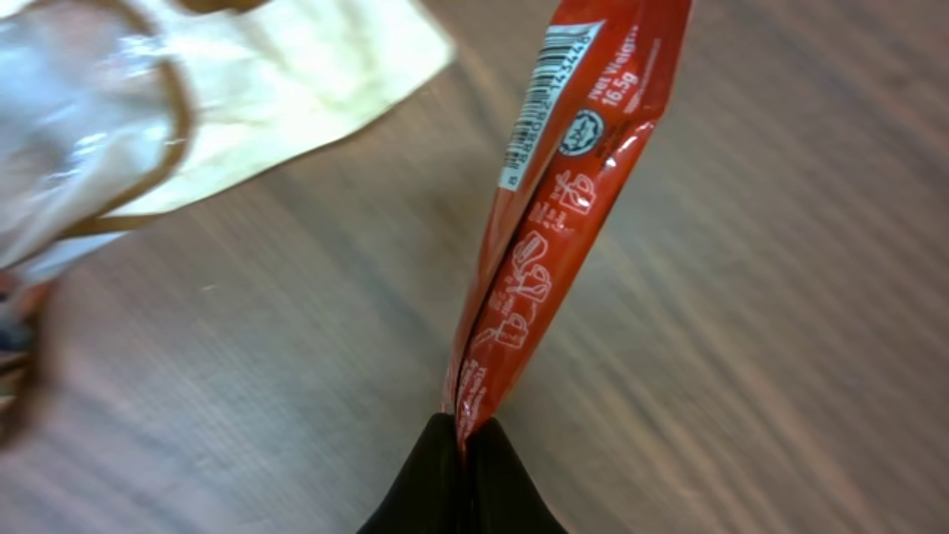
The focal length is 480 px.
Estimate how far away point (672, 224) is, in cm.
16.0
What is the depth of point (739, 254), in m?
0.160
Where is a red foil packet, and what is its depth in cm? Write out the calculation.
Position in the image: (601, 80)
Edge pixels: (496, 194), (599, 229)
Span in pixels = √((599 − 496)² + (229 − 194)²) = 109 px
Real span ≈ 1.8 cm
Distance from the camera = focal length × real span ÷ span in pixels = 480 × 1.8 ÷ 109 = 7.9 cm
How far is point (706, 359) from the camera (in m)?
0.162
